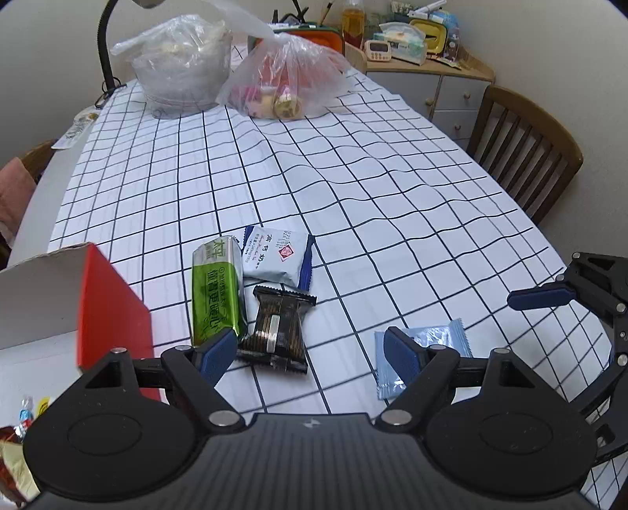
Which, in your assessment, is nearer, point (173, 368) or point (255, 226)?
point (173, 368)

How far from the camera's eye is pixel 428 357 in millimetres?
103

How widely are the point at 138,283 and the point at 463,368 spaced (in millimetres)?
291

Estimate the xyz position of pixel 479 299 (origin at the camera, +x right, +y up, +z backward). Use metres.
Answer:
(0.174, -0.039, -0.264)

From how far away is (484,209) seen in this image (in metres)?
0.345

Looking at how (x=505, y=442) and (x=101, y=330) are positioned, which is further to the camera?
(x=101, y=330)

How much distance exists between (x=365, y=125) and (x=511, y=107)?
27.70 inches

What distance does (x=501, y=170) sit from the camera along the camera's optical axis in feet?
2.854

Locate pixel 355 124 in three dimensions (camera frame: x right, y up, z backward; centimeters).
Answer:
(7.6, 22.8, -45.0)

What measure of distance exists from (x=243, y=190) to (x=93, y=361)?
0.269 meters

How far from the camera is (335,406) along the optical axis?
0.207 metres

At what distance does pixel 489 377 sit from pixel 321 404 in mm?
163

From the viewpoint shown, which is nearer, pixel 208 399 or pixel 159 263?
pixel 208 399

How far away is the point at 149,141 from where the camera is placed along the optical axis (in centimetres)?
42.7

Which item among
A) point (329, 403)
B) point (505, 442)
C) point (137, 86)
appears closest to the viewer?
point (505, 442)

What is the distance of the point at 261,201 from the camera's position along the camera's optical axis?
0.336 metres

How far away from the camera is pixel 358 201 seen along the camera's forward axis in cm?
33.7

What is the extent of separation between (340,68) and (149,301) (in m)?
0.487

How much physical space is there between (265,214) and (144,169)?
22.6 centimetres

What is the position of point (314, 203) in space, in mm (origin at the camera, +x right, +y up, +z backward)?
(5, 66, -335)

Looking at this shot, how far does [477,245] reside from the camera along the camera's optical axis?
307mm

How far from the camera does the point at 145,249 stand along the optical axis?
0.953 ft

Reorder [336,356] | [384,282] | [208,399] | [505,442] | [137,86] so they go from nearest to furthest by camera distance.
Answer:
[505,442]
[208,399]
[336,356]
[384,282]
[137,86]
